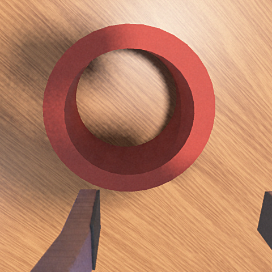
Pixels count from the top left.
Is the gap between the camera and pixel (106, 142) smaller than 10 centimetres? no
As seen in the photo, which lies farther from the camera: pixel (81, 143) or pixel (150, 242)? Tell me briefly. Pixel (150, 242).
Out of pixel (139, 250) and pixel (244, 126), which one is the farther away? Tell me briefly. Pixel (139, 250), by depth.
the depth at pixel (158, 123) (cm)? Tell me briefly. About 20.5 centimetres from the camera.
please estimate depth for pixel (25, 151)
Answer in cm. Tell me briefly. Close to 20.5 centimetres.
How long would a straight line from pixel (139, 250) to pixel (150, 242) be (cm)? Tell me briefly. I'd say 1.4 centimetres.
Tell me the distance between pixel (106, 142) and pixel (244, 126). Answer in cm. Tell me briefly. I'd say 11.0 centimetres.
